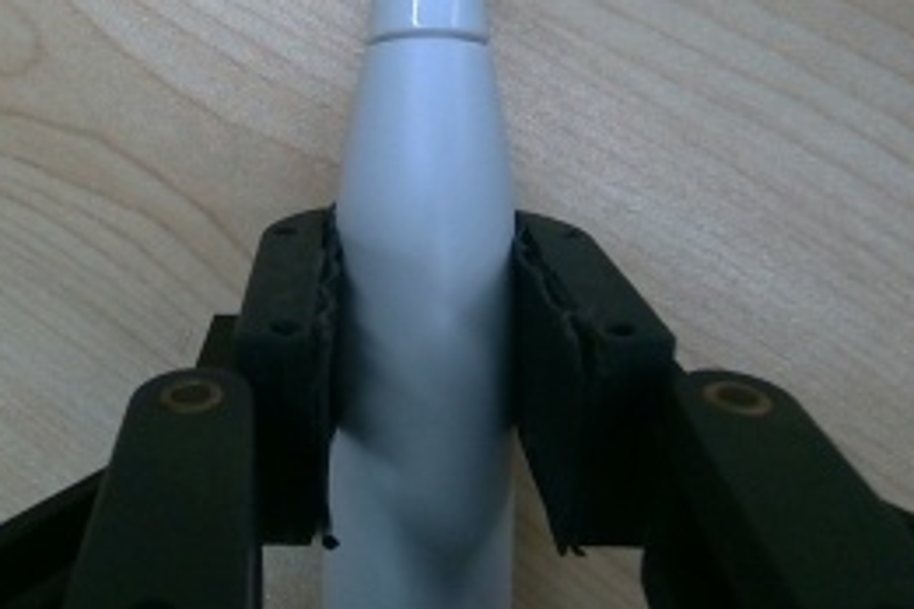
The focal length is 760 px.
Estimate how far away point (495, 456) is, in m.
0.087
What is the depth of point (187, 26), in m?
0.115
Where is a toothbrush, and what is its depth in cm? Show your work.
Pixel: (421, 120)
Edge pixels: (337, 223), (512, 225)
Apparent size = sqrt((512 - 337)**2 + (225 - 223)**2) = 175 px
Physical size ~ 2.0 cm
Distance = focal length * physical size / apparent size = 760 * 2.0 / 175 = 8.7 cm
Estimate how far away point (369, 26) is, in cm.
9.0
